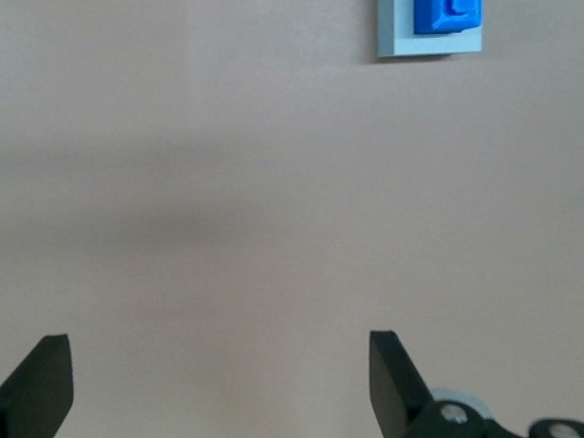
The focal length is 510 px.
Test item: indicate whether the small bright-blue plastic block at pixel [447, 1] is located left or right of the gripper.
Right, judging by the image.
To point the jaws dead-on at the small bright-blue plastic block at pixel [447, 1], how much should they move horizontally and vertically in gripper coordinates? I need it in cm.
Shift 18.9 centimeters to the right and 15.7 centimeters up.
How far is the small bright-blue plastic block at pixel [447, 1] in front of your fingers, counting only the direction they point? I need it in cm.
Estimated 34.6 centimeters.
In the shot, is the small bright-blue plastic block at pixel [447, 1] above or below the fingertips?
The small bright-blue plastic block at pixel [447, 1] appears above the fingertips in the shot.
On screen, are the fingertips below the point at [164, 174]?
Yes.
